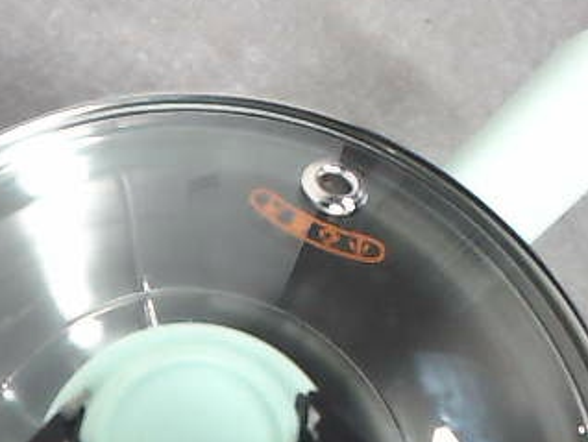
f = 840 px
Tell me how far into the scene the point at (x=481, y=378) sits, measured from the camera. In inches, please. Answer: 6.7
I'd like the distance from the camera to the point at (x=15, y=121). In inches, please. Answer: 12.9
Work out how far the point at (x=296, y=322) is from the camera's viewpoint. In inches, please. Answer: 7.1
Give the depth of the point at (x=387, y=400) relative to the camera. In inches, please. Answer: 6.9
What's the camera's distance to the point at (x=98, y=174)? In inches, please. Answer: 6.7
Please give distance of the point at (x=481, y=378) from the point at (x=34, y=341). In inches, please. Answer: 3.6
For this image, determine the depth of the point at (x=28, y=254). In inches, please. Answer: 6.6
